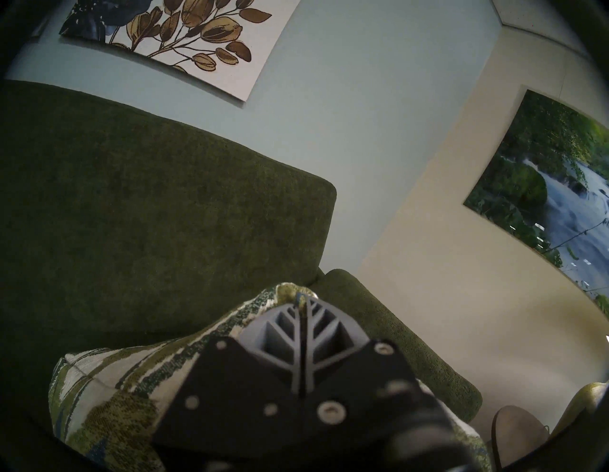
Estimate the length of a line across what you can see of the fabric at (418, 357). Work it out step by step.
Physical span ≈ 45.9 cm
Edges: (323, 275), (478, 409)
Span in pixels = √((478 − 323)² + (409 − 275)²) = 205 px
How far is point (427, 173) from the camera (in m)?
1.426
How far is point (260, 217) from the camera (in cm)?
53.5
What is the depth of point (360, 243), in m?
1.556
